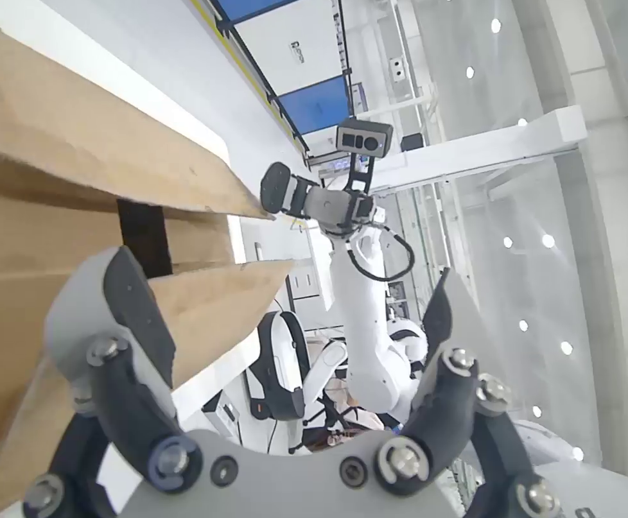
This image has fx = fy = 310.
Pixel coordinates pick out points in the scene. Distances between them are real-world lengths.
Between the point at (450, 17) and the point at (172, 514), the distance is 7.7 m.
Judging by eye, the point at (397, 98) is 5.9 m from the camera.
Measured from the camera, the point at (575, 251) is 5.0 m away.
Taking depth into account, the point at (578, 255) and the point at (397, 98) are 4.1 m apart.
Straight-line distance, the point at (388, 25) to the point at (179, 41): 5.0 m.
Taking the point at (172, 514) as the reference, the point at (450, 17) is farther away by 5.6 m.
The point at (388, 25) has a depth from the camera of 5.5 m.
